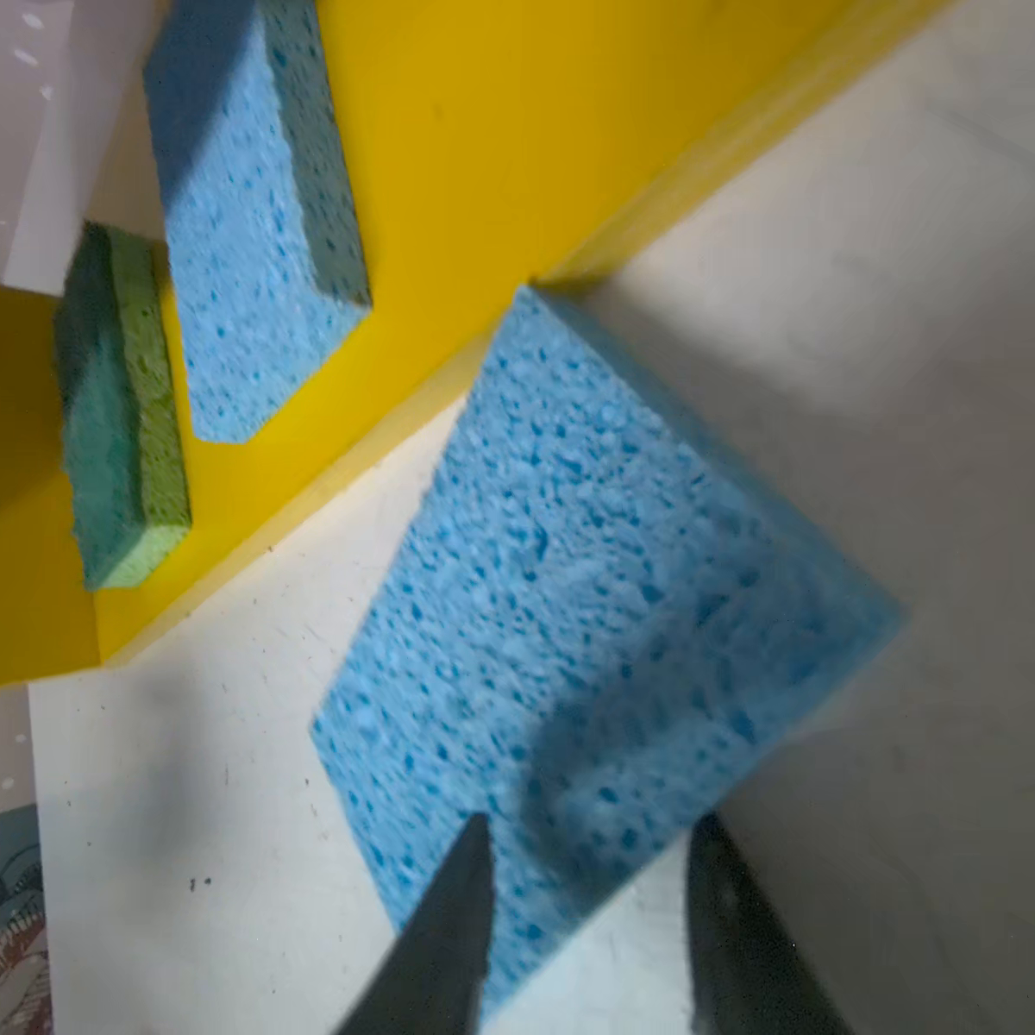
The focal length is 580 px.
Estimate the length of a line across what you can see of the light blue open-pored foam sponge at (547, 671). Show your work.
Physical size ≈ 7.3 cm
Opposite edges: (405, 538), (700, 815)
Size in pixels = √((700 - 405)² + (815 - 538)²) = 405 px
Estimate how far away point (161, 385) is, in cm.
21.1
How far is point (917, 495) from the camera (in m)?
0.08
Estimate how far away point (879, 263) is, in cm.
7.8
